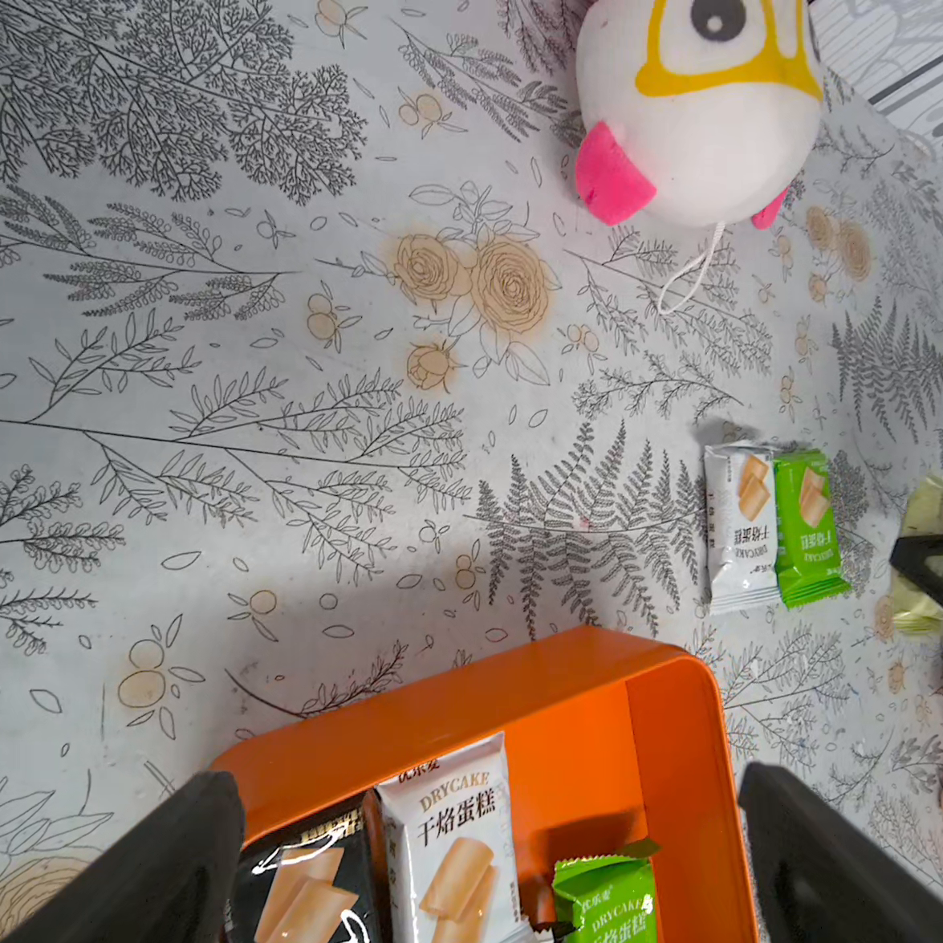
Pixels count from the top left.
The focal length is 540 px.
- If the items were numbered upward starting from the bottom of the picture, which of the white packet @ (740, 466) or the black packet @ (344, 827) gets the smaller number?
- the black packet
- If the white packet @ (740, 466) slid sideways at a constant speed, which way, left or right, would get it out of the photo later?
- left
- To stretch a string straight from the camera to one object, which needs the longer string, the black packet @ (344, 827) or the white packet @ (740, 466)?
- the white packet
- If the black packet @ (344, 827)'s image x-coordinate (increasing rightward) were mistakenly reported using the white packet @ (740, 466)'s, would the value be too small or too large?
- too large
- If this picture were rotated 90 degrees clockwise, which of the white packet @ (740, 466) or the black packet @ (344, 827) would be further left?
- the black packet
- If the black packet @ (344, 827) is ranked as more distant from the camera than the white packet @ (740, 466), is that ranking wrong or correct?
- wrong
